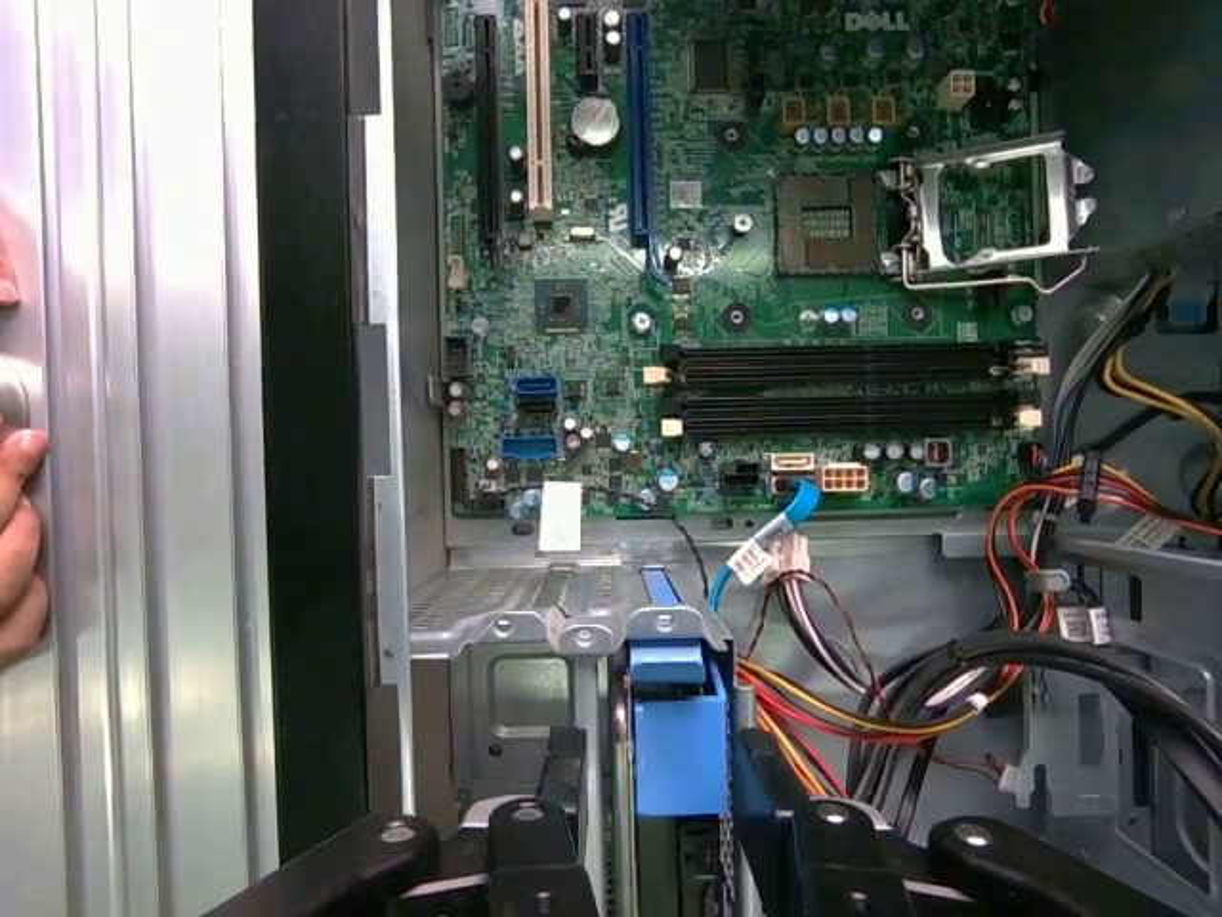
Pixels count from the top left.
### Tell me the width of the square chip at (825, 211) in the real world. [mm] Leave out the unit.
41

